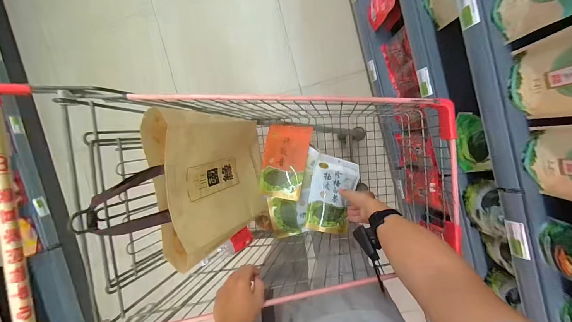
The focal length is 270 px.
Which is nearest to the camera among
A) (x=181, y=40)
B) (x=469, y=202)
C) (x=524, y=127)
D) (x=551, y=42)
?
(x=551, y=42)

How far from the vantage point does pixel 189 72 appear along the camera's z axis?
1314 millimetres

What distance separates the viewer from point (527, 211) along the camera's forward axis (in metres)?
0.531

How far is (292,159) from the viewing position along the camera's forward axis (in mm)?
770

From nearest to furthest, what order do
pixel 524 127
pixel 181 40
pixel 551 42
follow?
pixel 551 42 → pixel 524 127 → pixel 181 40

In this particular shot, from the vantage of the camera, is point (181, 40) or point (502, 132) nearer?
point (502, 132)

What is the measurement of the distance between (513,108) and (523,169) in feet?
0.391

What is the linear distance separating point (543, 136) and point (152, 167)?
2.482 feet

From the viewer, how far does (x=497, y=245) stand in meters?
0.679

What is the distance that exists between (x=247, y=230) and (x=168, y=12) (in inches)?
42.35

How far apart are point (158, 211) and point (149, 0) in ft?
3.729

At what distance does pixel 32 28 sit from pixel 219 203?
1430mm

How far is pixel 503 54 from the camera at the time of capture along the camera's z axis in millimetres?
514

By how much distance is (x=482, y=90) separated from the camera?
549 millimetres

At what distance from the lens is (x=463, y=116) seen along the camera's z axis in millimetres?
723

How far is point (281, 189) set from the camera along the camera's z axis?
767mm

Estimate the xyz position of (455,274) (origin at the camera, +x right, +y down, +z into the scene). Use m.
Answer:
(0.212, 0.143, 0.334)

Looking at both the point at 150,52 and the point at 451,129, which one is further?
the point at 150,52

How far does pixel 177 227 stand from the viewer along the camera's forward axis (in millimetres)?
567

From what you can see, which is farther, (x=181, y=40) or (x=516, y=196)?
(x=181, y=40)

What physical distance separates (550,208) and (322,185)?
48.3 centimetres

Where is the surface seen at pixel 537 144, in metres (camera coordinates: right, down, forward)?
(0.464, -0.030, 0.493)

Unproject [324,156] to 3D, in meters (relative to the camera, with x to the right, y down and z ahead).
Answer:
(0.115, -0.013, 0.791)
